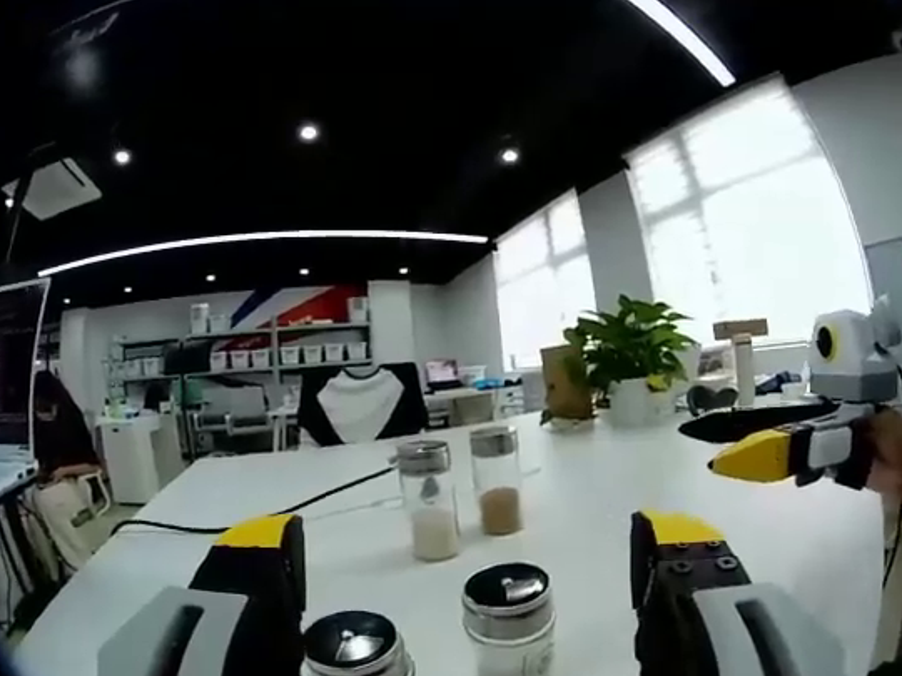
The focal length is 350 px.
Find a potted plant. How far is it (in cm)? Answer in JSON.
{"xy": [628, 349], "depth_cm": 90.1}
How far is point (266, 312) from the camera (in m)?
4.635
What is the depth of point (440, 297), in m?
5.828
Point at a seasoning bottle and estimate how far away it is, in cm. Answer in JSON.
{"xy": [495, 446], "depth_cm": 38.0}
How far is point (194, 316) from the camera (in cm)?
389.2
